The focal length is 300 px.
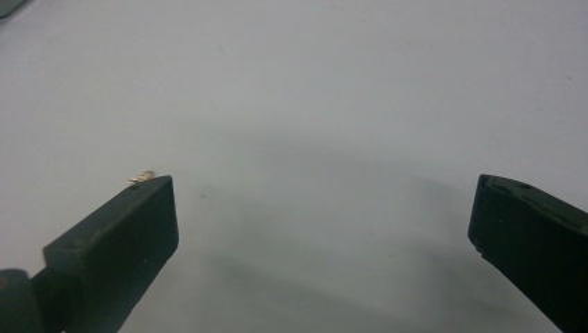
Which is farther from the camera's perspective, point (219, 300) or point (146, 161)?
point (146, 161)

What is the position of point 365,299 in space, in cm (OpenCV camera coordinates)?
(2.4, 4.5, 10.1)

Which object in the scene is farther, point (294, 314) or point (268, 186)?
point (268, 186)

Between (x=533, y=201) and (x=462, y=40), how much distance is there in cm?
12.6

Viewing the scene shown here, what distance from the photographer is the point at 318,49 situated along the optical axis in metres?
0.16

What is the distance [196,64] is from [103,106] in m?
0.05

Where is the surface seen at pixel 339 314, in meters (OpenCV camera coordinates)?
(0.015, 0.049, 0.099)

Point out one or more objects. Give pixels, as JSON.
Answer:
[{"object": "tiny pale-gold fleck", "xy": [142, 175]}]

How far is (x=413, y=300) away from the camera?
0.10m

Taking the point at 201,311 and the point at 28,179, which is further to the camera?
the point at 28,179

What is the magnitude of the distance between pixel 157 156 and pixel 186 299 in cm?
6.3

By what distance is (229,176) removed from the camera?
0.13m

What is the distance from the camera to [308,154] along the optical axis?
131 mm

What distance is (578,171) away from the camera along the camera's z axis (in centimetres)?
12.2

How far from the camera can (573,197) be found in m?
0.12

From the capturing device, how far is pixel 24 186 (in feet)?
0.42

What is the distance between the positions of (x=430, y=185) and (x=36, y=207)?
0.16m

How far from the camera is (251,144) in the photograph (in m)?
0.13
